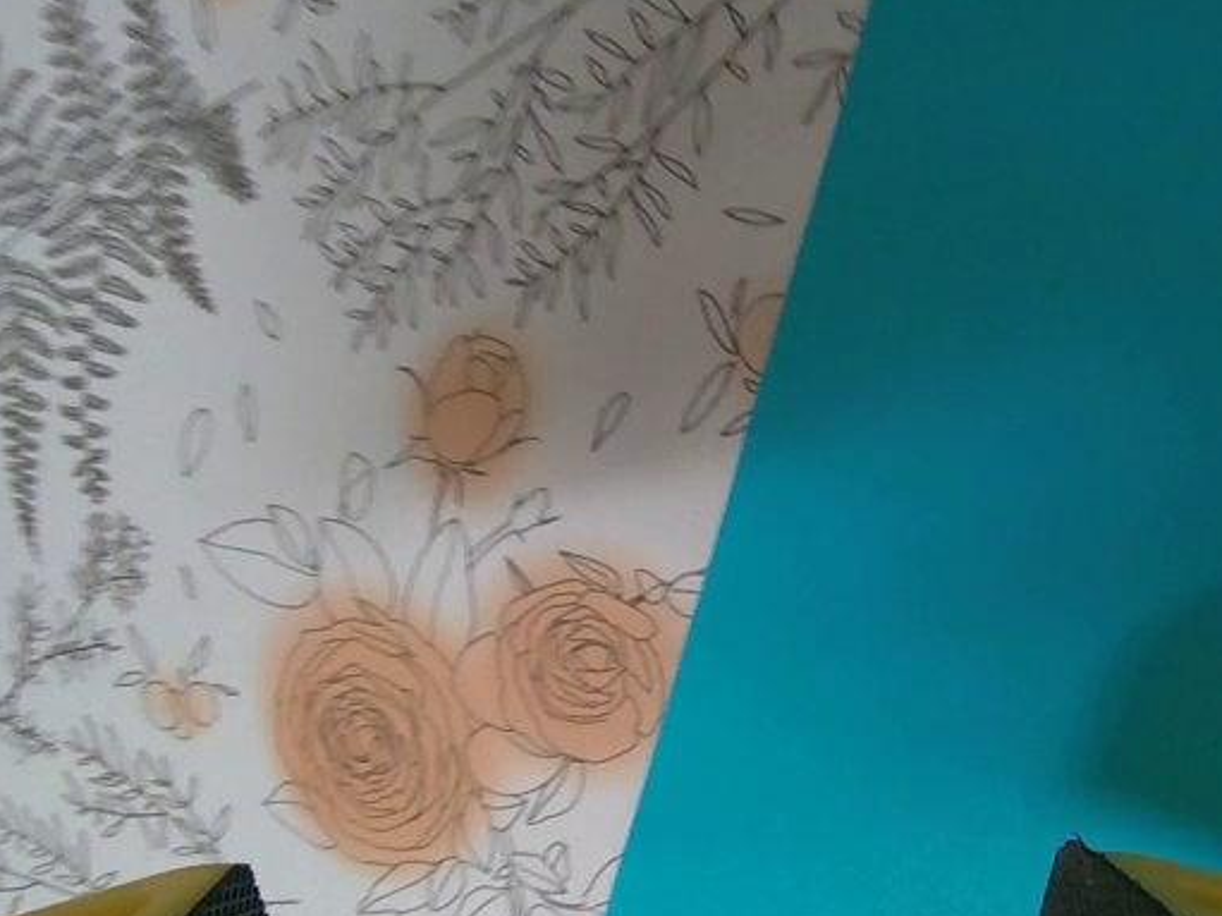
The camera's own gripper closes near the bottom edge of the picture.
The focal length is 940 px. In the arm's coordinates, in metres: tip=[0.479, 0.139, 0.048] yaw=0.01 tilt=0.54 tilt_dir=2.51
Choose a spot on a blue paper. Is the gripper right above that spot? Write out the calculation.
Blue paper: pixel (1060, 568)
Spot straight below the gripper: (763, 791)
Error right in the image ≈ 0.034 m
Error up in the image ≈ 0.031 m
Image right, in the arm's axes = (cos(yaw), sin(yaw)) = (cos(0.01), sin(0.01)) = (1.000, 0.010)
Image up, in the arm's axes = (-sin(yaw), cos(yaw)) = (-0.010, 1.000)
Move = error right · image right + error up · image up = 0.034 · (1.000, 0.010) + 0.031 · (-0.010, 1.000) = (0.034, 0.031) m
New position = tip + move = (0.479, 0.139) + (0.034, 0.031) = (0.513, 0.170) m
Distance to move = √(0.034² + 0.031²) = 0.046 m
Lined up (within 0.02 m)? 0.046 ≥ 0.02, so no
